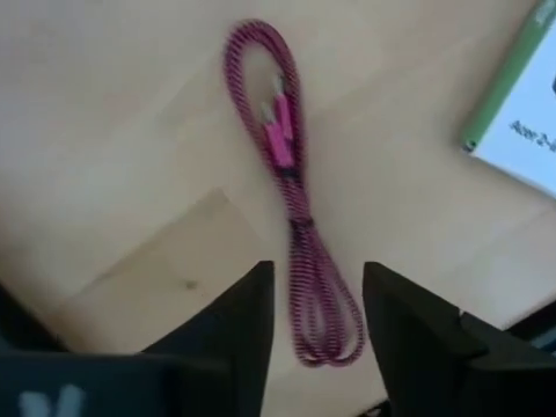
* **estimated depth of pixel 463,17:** 5.8 inches
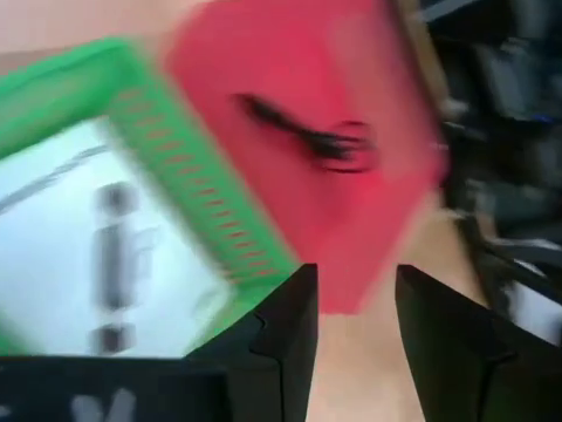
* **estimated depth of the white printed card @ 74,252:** 6.5 inches
